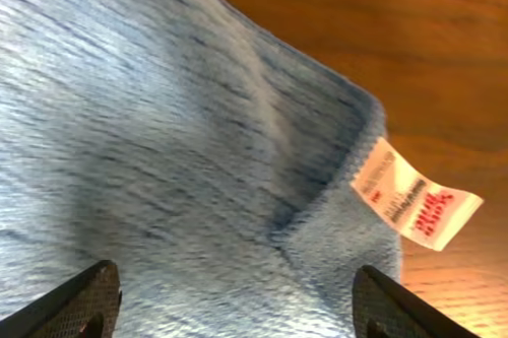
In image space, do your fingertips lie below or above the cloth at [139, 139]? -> below
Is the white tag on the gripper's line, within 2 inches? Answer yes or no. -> no
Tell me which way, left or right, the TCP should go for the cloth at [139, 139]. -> left
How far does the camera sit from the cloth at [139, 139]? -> 4.2 inches
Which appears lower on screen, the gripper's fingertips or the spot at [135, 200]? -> the gripper's fingertips
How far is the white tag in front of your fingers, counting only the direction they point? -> 1.6 inches
